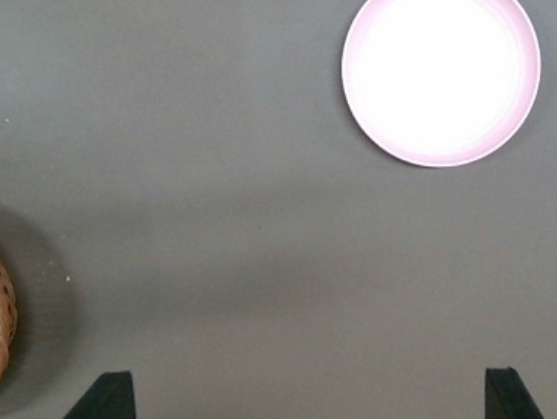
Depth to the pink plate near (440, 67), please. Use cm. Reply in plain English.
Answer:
Looks like 57.6 centimetres.
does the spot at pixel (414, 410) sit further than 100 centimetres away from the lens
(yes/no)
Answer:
No
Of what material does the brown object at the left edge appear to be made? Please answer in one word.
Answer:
Wicker
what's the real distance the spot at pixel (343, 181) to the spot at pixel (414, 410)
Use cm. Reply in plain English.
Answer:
My estimate is 26.6 centimetres.
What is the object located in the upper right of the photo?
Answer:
A pink plate
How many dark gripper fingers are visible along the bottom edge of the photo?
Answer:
Two gripper fingers
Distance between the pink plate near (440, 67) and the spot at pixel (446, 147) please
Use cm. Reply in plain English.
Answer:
About 8.1 centimetres.
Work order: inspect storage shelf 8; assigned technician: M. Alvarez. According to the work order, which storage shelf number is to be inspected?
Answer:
The storage shelf to be inspected is number 8.
